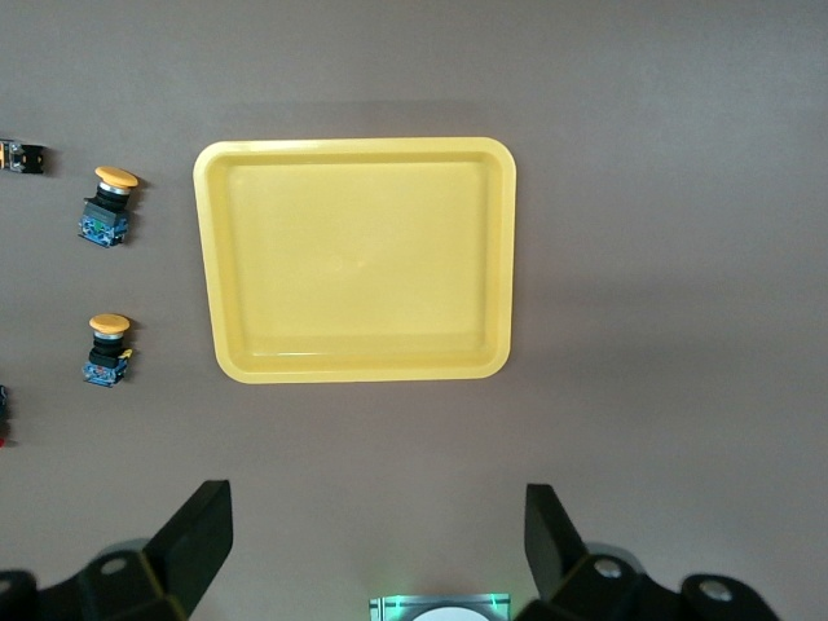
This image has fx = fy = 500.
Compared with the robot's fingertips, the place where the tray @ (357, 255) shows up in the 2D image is higher.
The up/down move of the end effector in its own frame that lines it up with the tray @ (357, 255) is 7.7 cm up.
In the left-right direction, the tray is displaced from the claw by 5.2 cm left.
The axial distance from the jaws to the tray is 41.3 cm.
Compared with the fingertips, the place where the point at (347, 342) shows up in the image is higher.
